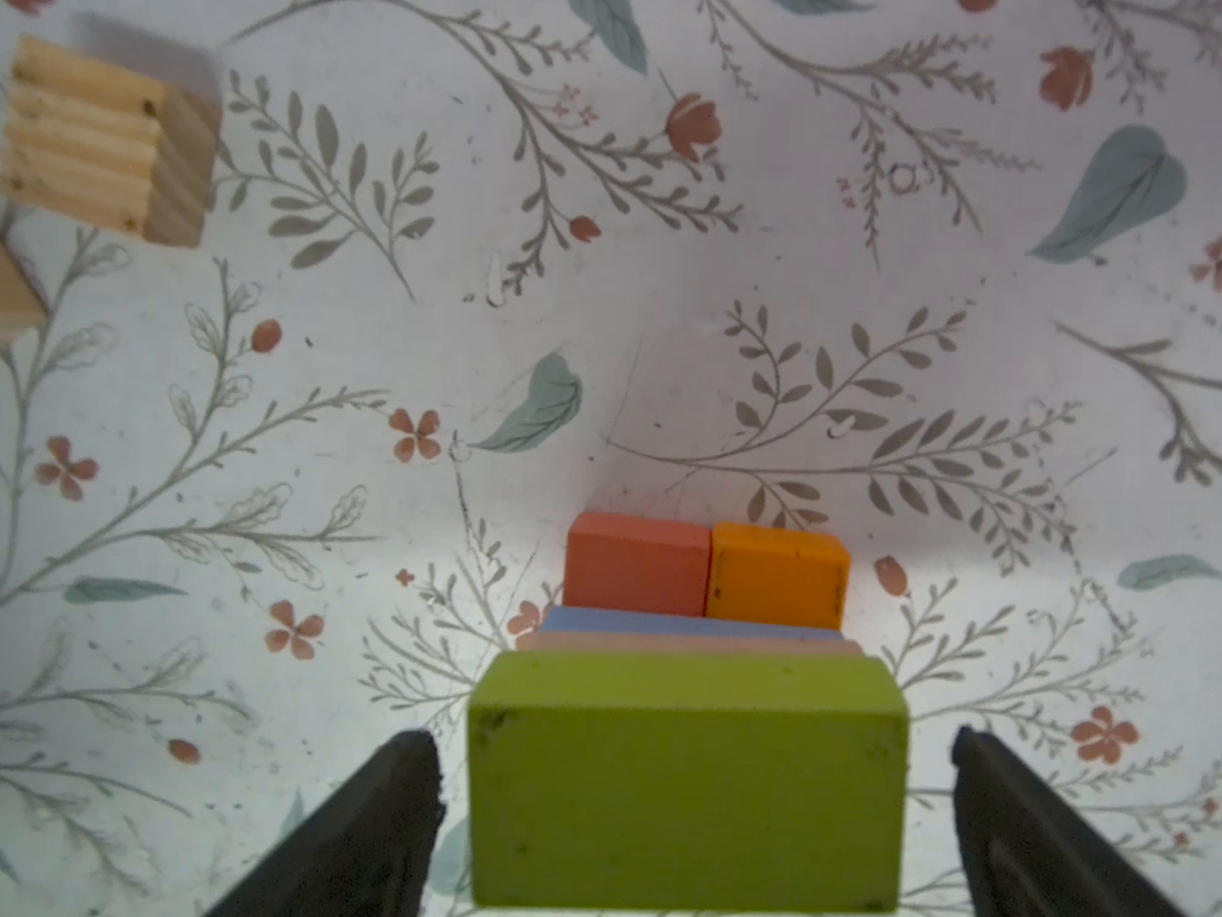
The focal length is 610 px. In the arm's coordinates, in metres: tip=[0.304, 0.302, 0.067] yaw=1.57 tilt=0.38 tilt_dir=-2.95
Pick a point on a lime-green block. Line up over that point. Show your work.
Lime-green block: at (676, 782)
Spot straight below the gripper: (690, 770)
Error right in the picture ≈ -0.001 m
Error up in the picture ≈ 0.006 m
Picture right, in the arm's axes = (cos(yaw), sin(yaw)) = (cos(1.57), sin(1.57)) = (0.001, 1.000)
Picture up, in the arm's axes = (-sin(yaw), cos(yaw)) = (-1.000, 0.001)
Move = error right · picture right + error up · picture up = -0.001 · (0.001, 1.000) + 0.006 · (-1.000, 0.001) = (-0.006, -0.001) m
Target = tip + move = (0.304, 0.302) + (-0.006, -0.001) = (0.298, 0.301) m
Distance to move = √((-0.006)² + (-0.001)²) = 0.006 m
Lined up already (within 0.02 m)? 0.006 < 0.02, so yes
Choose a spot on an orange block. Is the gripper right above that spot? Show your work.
Orange block: at (779, 573)
Spot straight below the gripper: (690, 770)
Error right in the picture ≈ 0.016 m
Error up in the picture ≈ 0.018 m
Picture right, in the arm's axes = (cos(yaw), sin(yaw)) = (cos(1.57), sin(1.57)) = (0.001, 1.000)
Picture up, in the arm's axes = (-sin(yaw), cos(yaw)) = (-1.000, 0.001)
Move = error right · picture right + error up · picture up = 0.016 · (0.001, 1.000) + 0.018 · (-1.000, 0.001) = (-0.018, 0.016) m
Target = tip + move = (0.304, 0.302) + (-0.018, 0.016) = (0.286, 0.318) m
Distance to move = √((-0.018)² + 0.016²) = 0.024 m
Lined up (within 0.02 m)? 0.024 ≥ 0.02, so no
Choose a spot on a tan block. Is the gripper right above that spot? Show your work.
Tan block: at (110, 140)
Spot straight below the gripper: (690, 770)
Error right in the picture ≈ -0.116 m
Error up in the picture ≈ 0.099 m
Picture right, in the arm's axes = (cos(yaw), sin(yaw)) = (cos(1.57), sin(1.57)) = (0.001, 1.000)
Picture up, in the arm's axes = (-sin(yaw), cos(yaw)) = (-1.000, 0.001)
Move = error right · picture right + error up · picture up = -0.116 · (0.001, 1.000) + 0.099 · (-1.000, 0.001) = (-0.099, -0.116) m
Target = tip + move = (0.304, 0.302) + (-0.099, -0.116) = (0.205, 0.186) m
Distance to move = √((-0.099)² + (-0.116)²) = 0.153 m
Lined up (within 0.02 m)? 0.153 ≥ 0.02, so no
